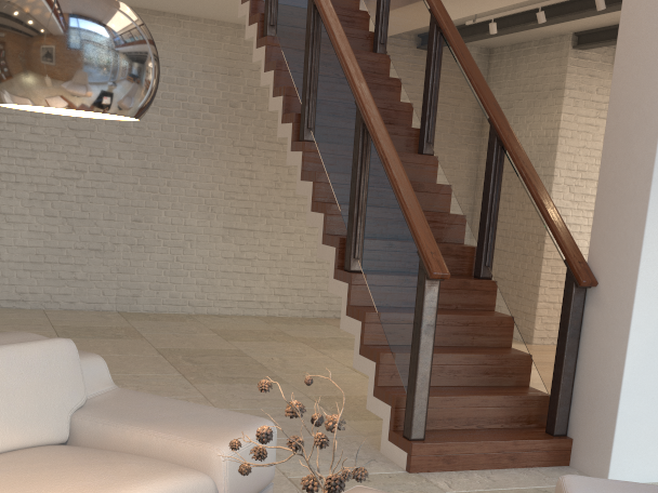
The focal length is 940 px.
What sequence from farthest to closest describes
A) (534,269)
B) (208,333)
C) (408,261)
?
(208,333) → (534,269) → (408,261)

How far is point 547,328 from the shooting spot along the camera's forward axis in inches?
209

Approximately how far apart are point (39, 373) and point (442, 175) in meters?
7.73

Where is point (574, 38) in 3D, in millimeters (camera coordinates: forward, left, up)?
(9409, -2358, 1970)

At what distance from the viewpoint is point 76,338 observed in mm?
7938

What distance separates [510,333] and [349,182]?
134 centimetres

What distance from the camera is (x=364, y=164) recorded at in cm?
564

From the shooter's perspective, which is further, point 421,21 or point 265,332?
point 265,332

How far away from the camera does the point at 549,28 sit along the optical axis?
934cm

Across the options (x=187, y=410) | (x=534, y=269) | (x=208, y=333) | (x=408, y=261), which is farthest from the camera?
(x=208, y=333)

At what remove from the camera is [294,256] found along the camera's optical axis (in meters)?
10.3

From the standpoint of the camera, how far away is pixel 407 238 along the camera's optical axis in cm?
504

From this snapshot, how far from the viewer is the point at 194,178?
982 cm

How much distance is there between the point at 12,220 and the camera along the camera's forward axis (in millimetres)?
9259

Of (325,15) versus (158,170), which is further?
(158,170)

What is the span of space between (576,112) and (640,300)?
509 cm

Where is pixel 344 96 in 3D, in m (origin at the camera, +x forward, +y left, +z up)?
(6.00, -0.10, 0.89)

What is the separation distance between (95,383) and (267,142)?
641cm

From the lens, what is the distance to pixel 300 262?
33.7ft

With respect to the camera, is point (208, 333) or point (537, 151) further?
point (537, 151)

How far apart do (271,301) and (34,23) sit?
8540 millimetres

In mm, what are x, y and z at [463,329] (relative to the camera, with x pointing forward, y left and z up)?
(5629, -805, -489)

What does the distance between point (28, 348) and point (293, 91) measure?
3.85 metres
